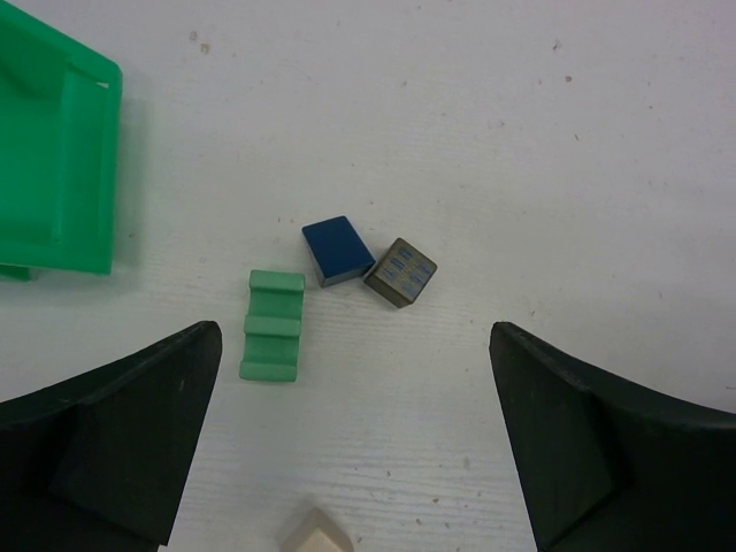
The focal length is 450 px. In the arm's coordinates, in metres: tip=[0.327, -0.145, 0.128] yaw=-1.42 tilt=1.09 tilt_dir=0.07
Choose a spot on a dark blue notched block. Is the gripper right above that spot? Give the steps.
Dark blue notched block: pixel (340, 255)
Spot straight below the gripper: (326, 370)
Offset right in the image: about 0.004 m
Offset up in the image: about 0.062 m
Image right, in the arm's axes = (cos(yaw), sin(yaw)) = (cos(-1.42), sin(-1.42)) = (0.150, -0.989)
Image up, in the arm's axes = (-sin(yaw), cos(yaw)) = (0.989, 0.150)
Move = offset right * image right + offset up * image up = 0.004 * (0.150, -0.989) + 0.062 * (0.989, 0.150) = (0.062, 0.005) m
New position = tip + move = (0.327, -0.145) + (0.062, 0.005) = (0.389, -0.140) m
Length of the move = sqrt(0.062^2 + 0.005^2) = 0.062 m
Lined up (within 0.02 m)? 0.062 >= 0.02, so no
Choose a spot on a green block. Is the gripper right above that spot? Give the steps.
Green block: pixel (277, 292)
Spot straight below the gripper: (326, 370)
Offset right in the image: about -0.030 m
Offset up in the image: about 0.041 m
Image right, in the arm's axes = (cos(yaw), sin(yaw)) = (cos(-1.42), sin(-1.42)) = (0.150, -0.989)
Image up, in the arm's axes = (-sin(yaw), cos(yaw)) = (0.989, 0.150)
Move = offset right * image right + offset up * image up = -0.030 * (0.150, -0.989) + 0.041 * (0.989, 0.150) = (0.036, 0.036) m
New position = tip + move = (0.327, -0.145) + (0.036, 0.036) = (0.363, -0.109) m
Length of the move = sqrt(0.036^2 + 0.036^2) = 0.051 m
Lined up (within 0.02 m)? 0.051 >= 0.02, so no
